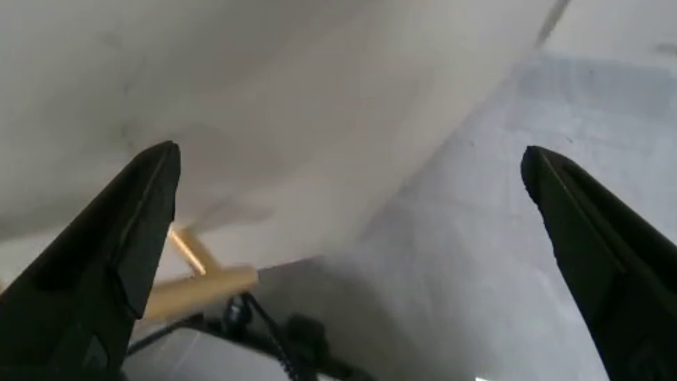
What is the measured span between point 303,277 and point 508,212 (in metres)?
0.344

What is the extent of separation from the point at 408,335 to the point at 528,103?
0.412m

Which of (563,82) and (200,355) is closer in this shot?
(200,355)

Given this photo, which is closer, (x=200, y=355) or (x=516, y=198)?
(x=200, y=355)

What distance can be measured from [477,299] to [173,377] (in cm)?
44.5

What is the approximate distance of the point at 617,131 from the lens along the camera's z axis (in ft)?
2.273

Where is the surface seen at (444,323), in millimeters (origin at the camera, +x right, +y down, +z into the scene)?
(162, 204, 717)

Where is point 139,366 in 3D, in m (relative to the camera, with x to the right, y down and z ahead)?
(-0.244, 0.215, 0.556)

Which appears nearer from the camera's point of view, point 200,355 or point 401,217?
point 200,355

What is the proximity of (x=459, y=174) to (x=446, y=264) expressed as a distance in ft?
0.471

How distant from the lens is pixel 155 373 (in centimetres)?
54.8

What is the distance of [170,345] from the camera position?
21.61 inches

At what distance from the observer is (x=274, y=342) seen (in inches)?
21.16

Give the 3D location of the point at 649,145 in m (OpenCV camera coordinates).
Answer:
(0.461, -0.068, 0.683)

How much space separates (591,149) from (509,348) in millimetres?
324

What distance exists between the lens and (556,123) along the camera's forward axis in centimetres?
70.9

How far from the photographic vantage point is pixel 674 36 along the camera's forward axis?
51.6 cm

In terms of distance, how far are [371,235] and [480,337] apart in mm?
223

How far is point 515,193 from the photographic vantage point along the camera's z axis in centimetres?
71.1

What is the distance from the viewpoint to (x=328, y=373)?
1.706 ft

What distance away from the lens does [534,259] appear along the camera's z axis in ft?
2.287
